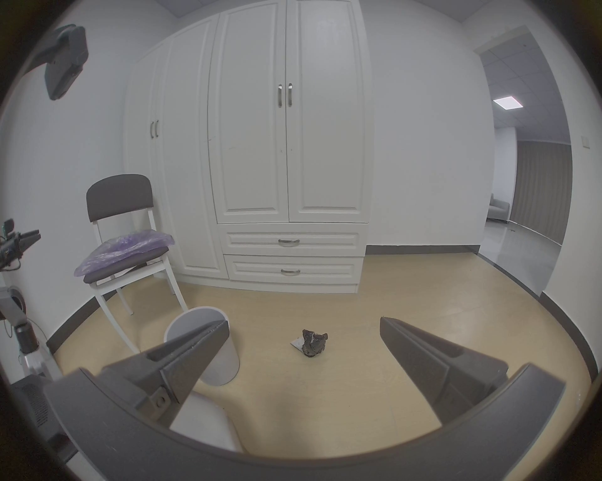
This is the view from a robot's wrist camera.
Q1. In three-dimensional space, how far apart are the spot at (321, 339) and the spot at (358, 207)?
A. 58.9 centimeters B. 34.7 centimeters
A1. A

Q2. In three-dimensional space, how far apart are the spot at (184, 172) and the spot at (222, 353)?
A. 46.9 centimeters B. 88.0 centimeters C. 24.9 centimeters D. 13.3 centimeters
A2. B

Q3. In three-dimensional space, how far apart are the spot at (293, 331) and the spot at (159, 265)?
A. 66.6 centimeters B. 107.1 centimeters
A3. A

